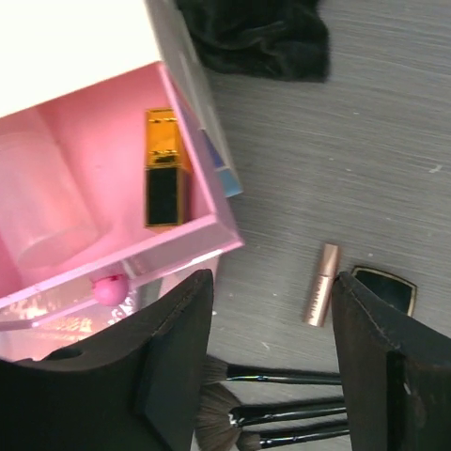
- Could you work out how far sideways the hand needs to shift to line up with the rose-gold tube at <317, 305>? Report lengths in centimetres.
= 4.2 to the right
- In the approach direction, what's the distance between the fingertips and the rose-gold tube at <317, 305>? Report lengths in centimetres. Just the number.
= 11.6
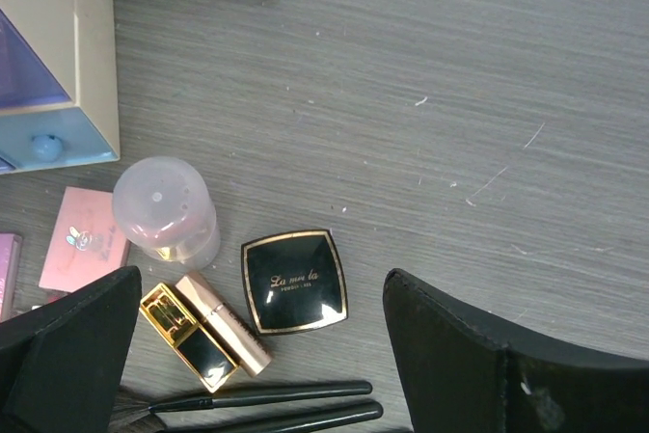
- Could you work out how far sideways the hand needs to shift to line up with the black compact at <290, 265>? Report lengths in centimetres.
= 1.9 to the right
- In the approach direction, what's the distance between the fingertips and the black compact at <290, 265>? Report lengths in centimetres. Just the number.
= 7.6
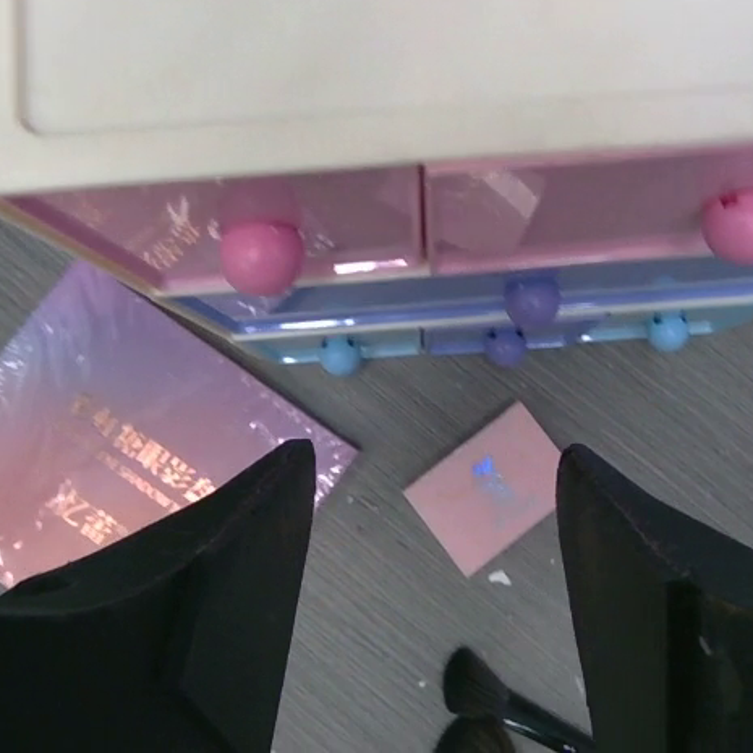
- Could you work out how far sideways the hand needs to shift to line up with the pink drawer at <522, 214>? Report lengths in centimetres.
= 2.0 to the right
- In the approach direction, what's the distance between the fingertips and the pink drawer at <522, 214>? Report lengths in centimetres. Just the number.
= 4.4
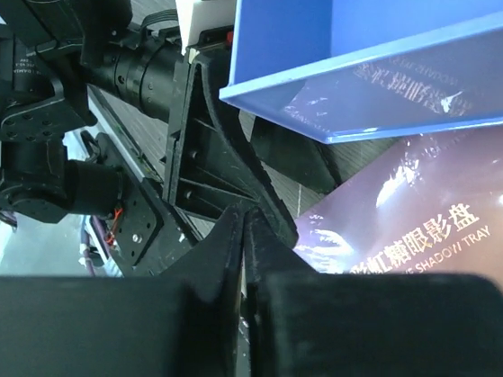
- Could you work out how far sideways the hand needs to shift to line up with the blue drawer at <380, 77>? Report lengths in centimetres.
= 4.4 to the right
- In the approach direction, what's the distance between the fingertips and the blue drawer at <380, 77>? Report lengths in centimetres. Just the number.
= 1.7
